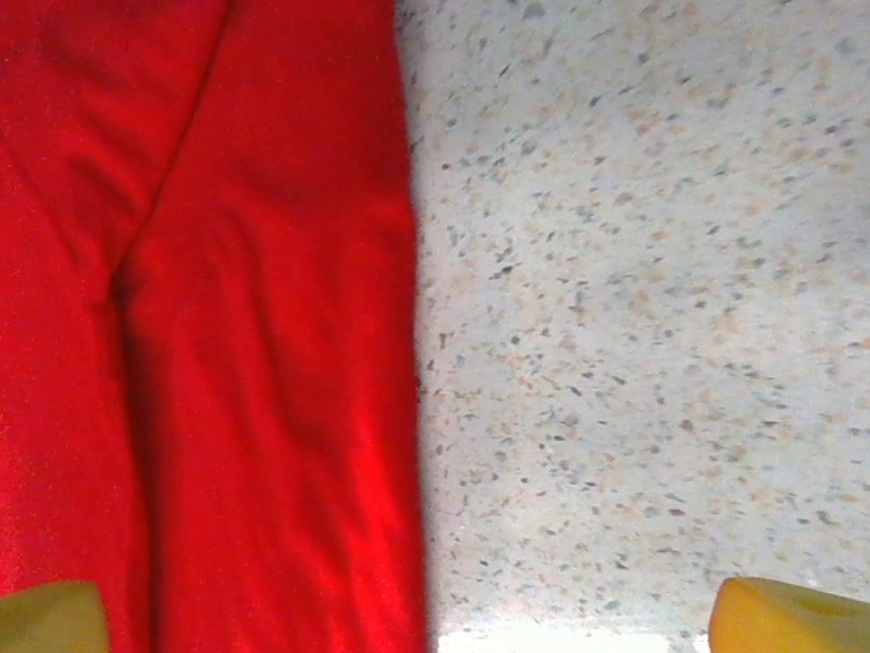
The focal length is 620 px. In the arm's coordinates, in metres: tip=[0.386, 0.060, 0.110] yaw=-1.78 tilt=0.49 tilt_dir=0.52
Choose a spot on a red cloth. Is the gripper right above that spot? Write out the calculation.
Red cloth: pixel (151, 213)
Spot straight below the gripper: (514, 469)
Offset right in the image ≈ -0.118 m
Offset up in the image ≈ 0.081 m
Image right, in the arm's axes = (cos(yaw), sin(yaw)) = (cos(-1.78), sin(-1.78)) = (-0.208, -0.978)
Image up, in the arm's axes = (-sin(yaw), cos(yaw)) = (0.978, -0.208)
Move = offset right × image right + offset up × image up = -0.118 × (-0.208, -0.978) + 0.081 × (0.978, -0.208) = (0.104, 0.099) m
Goal = tip + move = (0.386, 0.060) + (0.104, 0.099) = (0.490, 0.159) m
Distance to move = √(0.104² + 0.099²) = 0.144 m
Lined up (within 0.02 m)? 0.144 ≥ 0.02, so no
